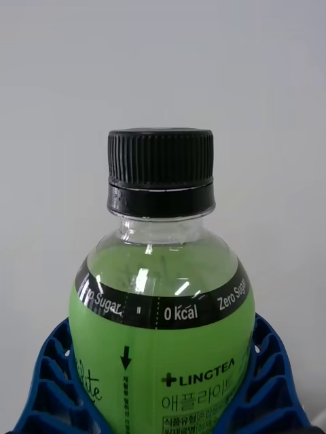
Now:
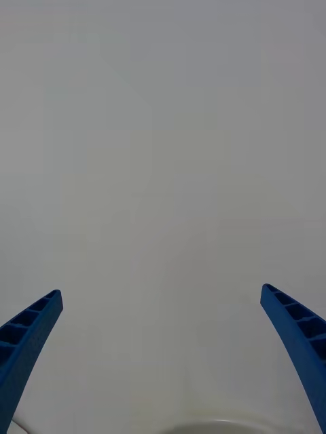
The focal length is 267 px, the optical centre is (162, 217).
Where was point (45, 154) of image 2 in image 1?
out of view
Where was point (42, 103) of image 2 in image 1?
out of view
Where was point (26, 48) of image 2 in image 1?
out of view
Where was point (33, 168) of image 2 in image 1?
out of view
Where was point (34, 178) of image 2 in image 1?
out of view
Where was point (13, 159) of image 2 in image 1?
out of view
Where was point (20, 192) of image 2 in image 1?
out of view
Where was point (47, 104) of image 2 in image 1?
out of view
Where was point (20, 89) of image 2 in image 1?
out of view
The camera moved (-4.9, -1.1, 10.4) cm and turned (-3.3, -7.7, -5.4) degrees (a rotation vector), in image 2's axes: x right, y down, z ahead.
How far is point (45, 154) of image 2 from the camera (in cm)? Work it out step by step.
Same point in image 1: out of view, so can't triangulate
Depth by eye ≈ 36.2 cm
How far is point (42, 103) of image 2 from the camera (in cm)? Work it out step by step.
Same point in image 1: out of view, so can't triangulate
Depth by eye ≈ 35.5 cm
